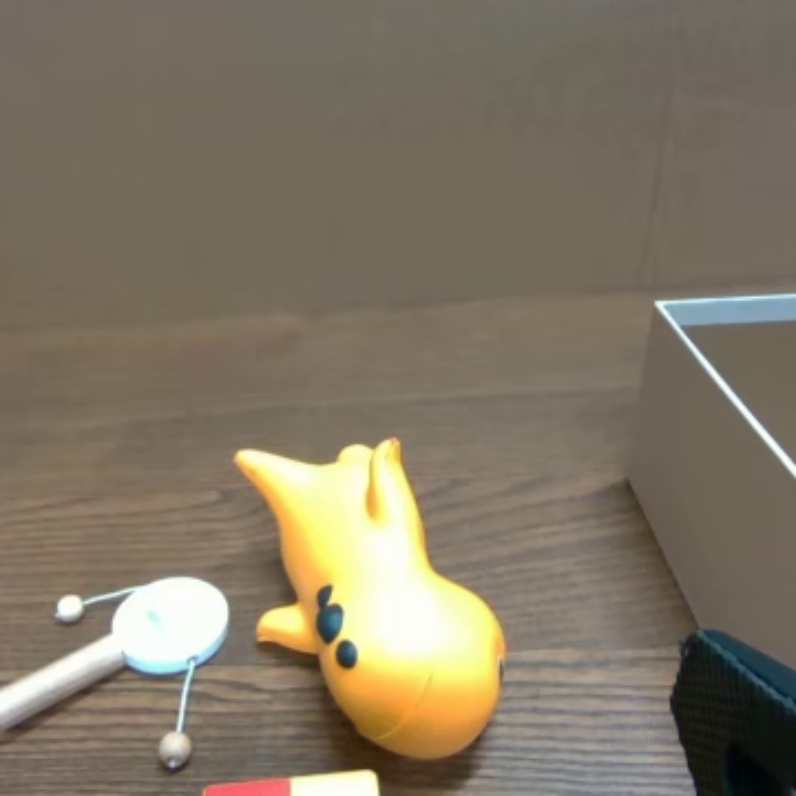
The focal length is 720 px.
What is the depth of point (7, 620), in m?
0.334
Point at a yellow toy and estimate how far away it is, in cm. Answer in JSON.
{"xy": [399, 629], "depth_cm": 23.6}
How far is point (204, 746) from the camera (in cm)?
27.0
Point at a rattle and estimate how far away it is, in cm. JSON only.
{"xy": [173, 615], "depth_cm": 31.2}
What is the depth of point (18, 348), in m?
0.598
